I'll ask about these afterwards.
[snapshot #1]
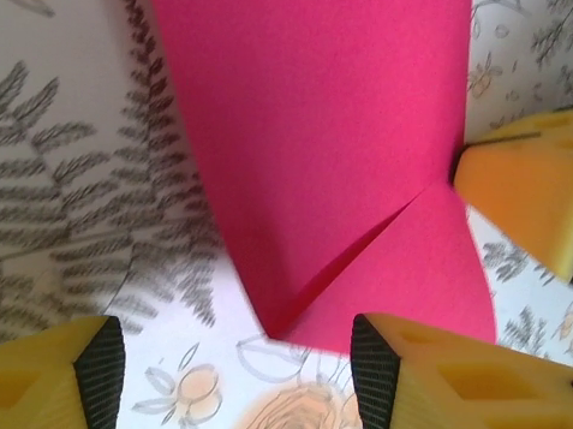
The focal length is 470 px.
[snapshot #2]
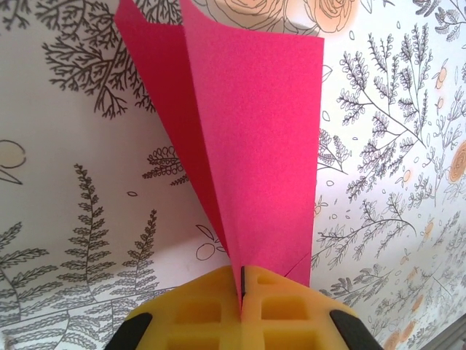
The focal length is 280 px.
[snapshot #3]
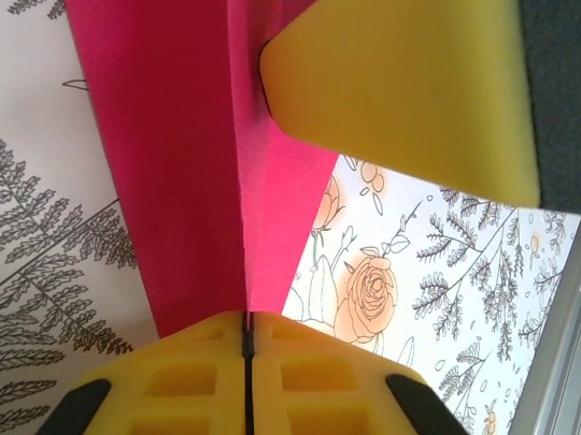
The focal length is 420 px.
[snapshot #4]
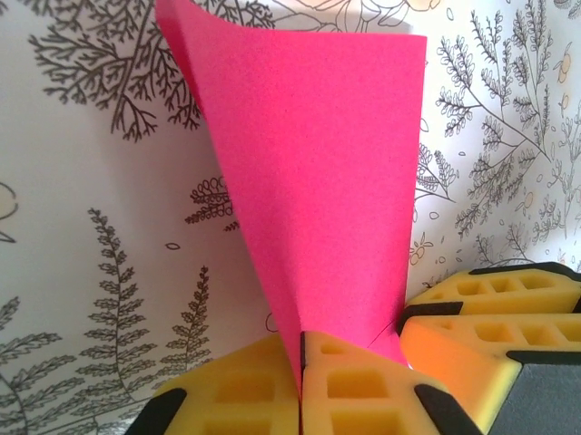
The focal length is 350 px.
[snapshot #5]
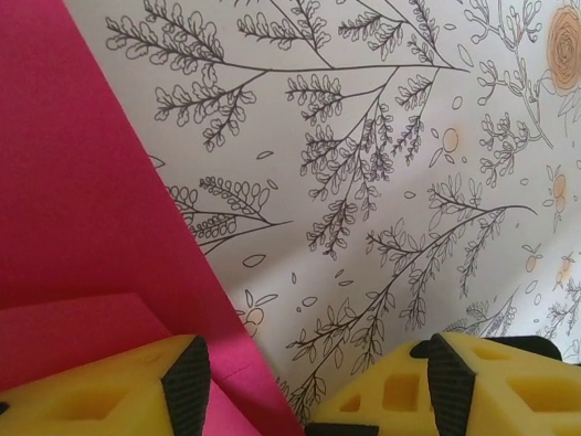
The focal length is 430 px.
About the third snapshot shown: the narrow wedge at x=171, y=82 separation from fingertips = 57 mm
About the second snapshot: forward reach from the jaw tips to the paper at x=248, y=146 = 30 mm
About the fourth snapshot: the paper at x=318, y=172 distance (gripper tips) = 47 mm
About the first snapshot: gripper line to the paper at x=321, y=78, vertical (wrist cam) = up by 41 mm
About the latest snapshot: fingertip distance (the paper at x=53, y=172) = 63 mm
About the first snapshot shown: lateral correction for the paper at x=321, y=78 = right by 20 mm
